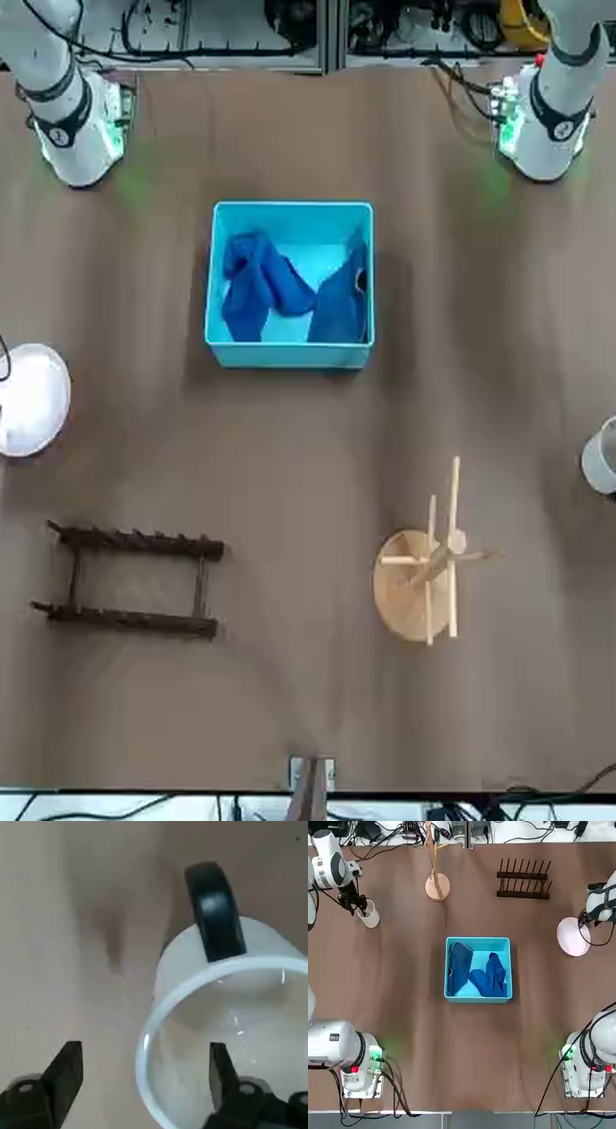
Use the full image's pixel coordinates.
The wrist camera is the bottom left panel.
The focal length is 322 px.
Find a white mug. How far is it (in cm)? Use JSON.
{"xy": [262, 1029], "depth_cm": 21.0}
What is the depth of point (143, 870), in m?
0.185
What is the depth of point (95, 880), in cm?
18.7
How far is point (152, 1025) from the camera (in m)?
0.119
